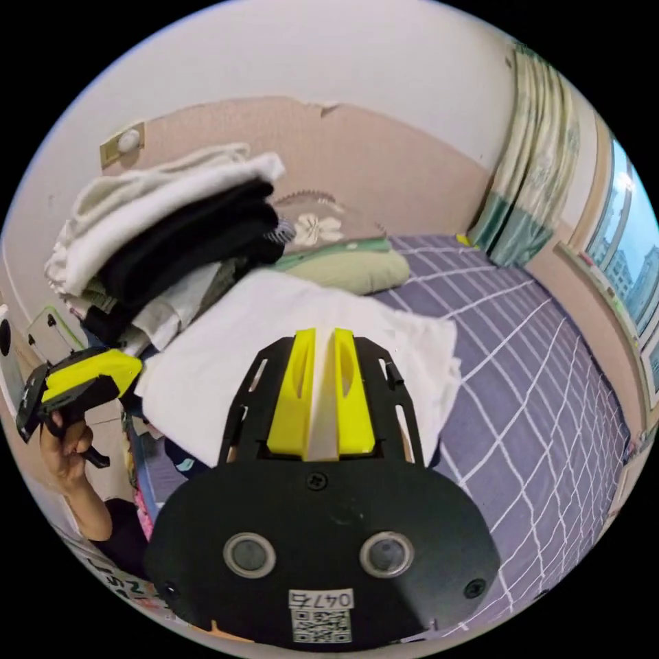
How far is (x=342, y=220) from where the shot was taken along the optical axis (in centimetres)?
56.8

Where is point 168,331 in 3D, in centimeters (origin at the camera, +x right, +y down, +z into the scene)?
(-17.0, 0.0, 15.8)

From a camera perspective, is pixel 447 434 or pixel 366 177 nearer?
pixel 447 434

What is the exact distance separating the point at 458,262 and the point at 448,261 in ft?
0.356

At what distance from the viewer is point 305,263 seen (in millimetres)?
506

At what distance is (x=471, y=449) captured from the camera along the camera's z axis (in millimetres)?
376

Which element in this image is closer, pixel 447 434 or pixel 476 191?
pixel 447 434

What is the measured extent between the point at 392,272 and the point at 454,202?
3.980 ft

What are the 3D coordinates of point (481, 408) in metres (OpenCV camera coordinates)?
(0.459, 0.233, 0.454)

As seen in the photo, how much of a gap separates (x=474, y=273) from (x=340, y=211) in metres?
0.979

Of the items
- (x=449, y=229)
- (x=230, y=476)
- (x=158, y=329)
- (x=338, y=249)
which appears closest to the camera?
(x=230, y=476)

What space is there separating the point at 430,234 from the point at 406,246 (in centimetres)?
50.7

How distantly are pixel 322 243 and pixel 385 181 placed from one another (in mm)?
759

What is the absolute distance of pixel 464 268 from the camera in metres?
1.012

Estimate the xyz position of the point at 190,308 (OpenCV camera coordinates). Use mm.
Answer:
(-158, -27, 181)

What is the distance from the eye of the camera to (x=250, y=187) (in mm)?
160

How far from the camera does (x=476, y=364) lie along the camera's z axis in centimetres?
55.8

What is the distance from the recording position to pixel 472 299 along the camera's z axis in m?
0.803

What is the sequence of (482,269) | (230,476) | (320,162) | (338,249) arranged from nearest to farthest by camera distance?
(230,476) < (338,249) < (320,162) < (482,269)

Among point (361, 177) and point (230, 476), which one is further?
point (361, 177)

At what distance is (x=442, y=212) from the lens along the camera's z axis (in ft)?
3.834

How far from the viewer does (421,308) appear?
2.286ft

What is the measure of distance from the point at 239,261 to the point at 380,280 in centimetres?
50.3
